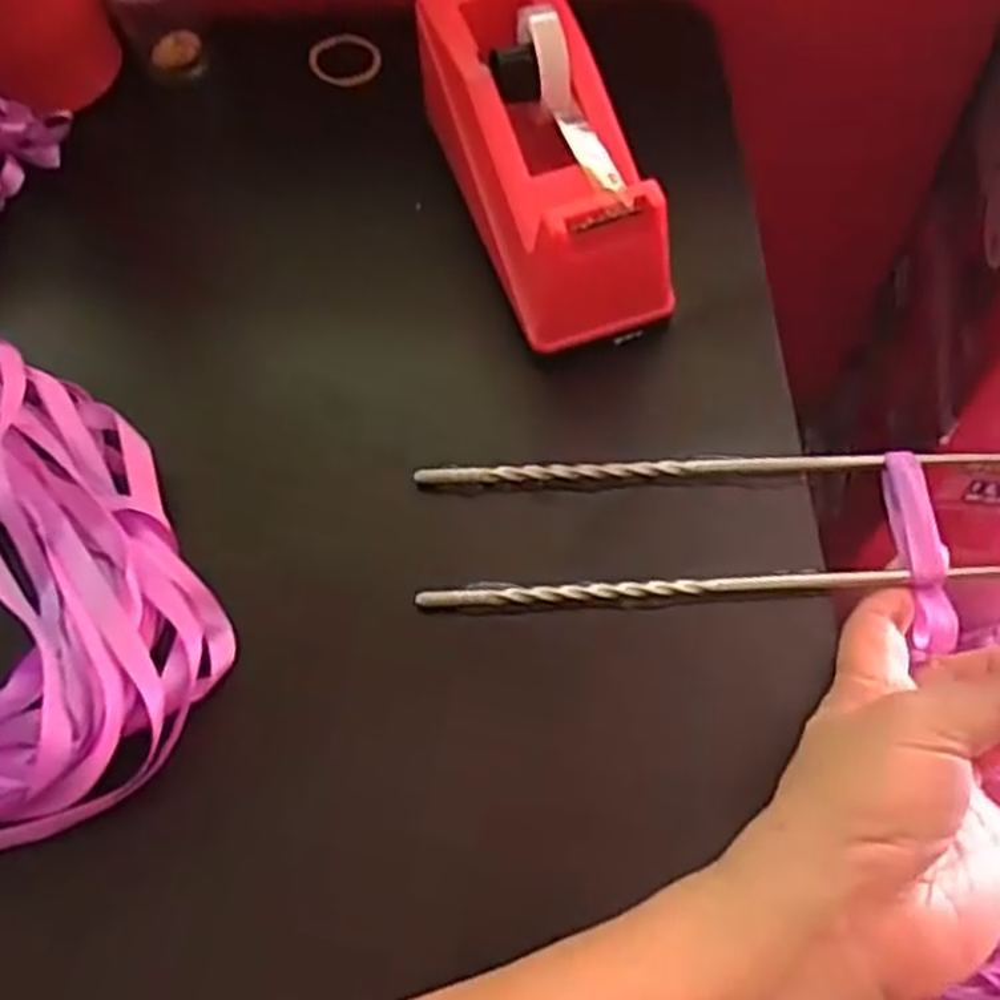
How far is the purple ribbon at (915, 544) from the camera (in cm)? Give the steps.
Opposite edges: (903, 451), (938, 657)
Actual span ≈ 7.4 cm
Span in the image = √((938 - 903)² + (657 - 451)²) = 209 px
Focal length ≈ 1010 px
Depth = focal length × actual span / span in the image = 1010 × 7.4 / 209 = 35.8 cm
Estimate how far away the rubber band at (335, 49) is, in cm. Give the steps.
Opposite edges: (307, 60), (382, 60)
Actual span ≈ 3.7 cm
Span in the image = 382 - 307 = 75 px
Depth = focal length × actual span / span in the image = 1010 × 3.7 / 75 = 49.8 cm
